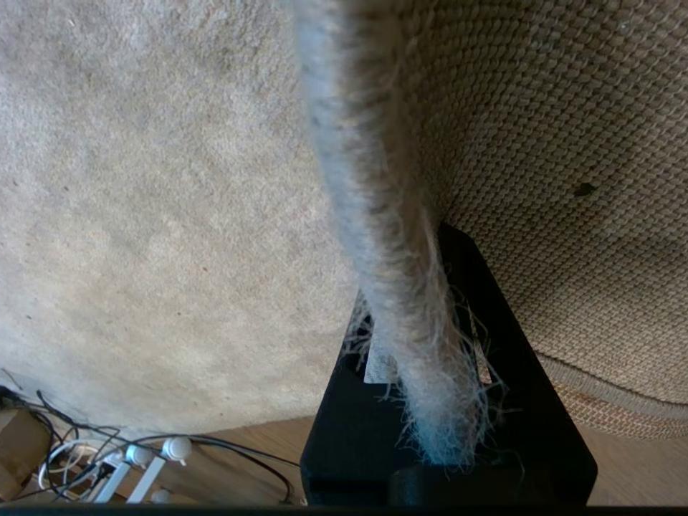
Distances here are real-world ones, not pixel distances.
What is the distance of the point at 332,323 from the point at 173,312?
0.200m

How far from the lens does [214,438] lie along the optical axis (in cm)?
82.4

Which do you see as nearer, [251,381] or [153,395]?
[251,381]

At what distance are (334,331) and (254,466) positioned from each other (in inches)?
22.56

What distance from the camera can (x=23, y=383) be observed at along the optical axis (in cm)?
101.3

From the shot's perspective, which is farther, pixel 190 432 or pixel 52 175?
pixel 190 432

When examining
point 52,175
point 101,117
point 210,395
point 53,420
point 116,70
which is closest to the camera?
point 116,70

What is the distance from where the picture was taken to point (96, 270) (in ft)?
1.682

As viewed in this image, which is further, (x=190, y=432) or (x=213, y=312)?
(x=190, y=432)

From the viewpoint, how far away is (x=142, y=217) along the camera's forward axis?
0.405 m

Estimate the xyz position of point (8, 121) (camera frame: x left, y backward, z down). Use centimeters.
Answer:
(25.3, -37.5, -10.3)

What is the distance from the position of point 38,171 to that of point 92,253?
0.329 ft

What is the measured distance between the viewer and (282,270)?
38.8cm

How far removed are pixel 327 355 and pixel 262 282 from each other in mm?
106

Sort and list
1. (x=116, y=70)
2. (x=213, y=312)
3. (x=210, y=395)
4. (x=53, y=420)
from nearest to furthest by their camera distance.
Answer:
1. (x=116, y=70)
2. (x=213, y=312)
3. (x=210, y=395)
4. (x=53, y=420)

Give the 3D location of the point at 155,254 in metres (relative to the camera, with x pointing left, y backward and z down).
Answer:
(0.172, -0.444, -0.003)

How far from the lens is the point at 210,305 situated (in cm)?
47.7

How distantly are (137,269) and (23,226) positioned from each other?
130mm

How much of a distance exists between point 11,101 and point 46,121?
25mm

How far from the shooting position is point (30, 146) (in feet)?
1.279

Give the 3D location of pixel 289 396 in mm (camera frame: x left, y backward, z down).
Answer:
(64, -572, 169)

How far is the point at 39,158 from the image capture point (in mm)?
397

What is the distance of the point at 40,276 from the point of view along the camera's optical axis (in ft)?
1.890
